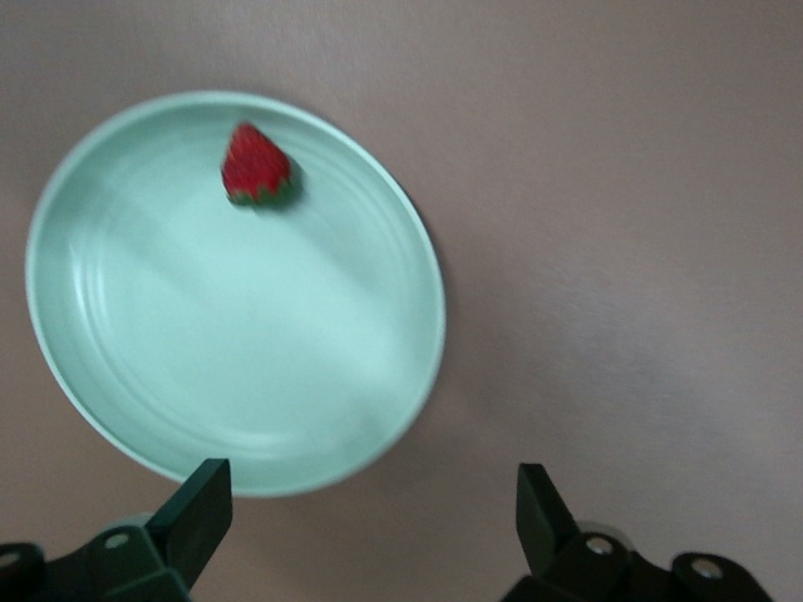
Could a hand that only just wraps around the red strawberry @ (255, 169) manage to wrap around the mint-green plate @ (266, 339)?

No

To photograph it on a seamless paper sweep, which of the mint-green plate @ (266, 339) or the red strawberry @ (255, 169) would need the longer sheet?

The mint-green plate

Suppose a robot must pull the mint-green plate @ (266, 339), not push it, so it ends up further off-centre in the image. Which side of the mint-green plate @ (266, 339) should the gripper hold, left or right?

Left

